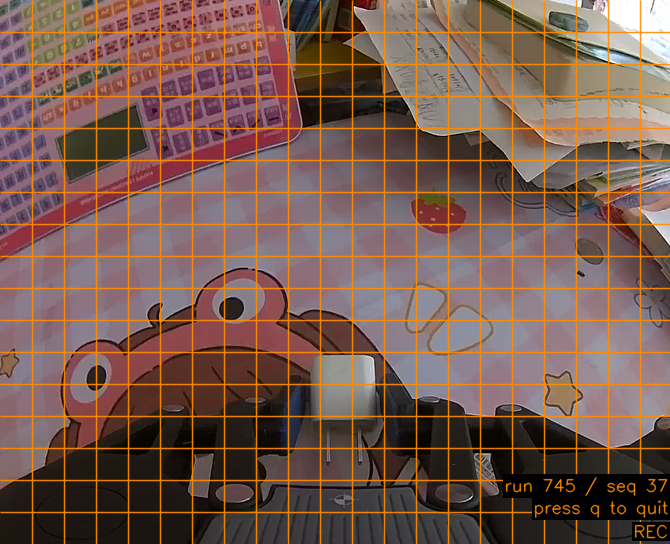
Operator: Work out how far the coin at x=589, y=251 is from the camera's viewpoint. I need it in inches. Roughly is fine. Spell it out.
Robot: Nine inches
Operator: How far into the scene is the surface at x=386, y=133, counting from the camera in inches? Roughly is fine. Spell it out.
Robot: Twelve inches
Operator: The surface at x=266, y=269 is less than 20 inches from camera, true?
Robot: Yes
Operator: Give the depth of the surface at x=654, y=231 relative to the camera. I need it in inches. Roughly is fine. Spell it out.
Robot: Eight inches
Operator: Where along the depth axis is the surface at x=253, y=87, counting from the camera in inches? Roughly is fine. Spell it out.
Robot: Ten inches
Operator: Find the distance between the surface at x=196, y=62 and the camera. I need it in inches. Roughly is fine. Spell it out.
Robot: Nine inches
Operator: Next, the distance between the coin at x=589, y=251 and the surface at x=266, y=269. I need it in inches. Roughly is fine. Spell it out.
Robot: Nine inches
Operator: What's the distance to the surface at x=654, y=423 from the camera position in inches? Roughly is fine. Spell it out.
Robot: Six inches
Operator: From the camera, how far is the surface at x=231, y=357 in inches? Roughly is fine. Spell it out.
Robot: Seven inches
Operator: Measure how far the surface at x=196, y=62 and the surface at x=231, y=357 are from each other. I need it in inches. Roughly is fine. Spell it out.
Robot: Eight inches
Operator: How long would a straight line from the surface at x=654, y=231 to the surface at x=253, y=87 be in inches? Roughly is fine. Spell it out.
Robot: Thirteen inches
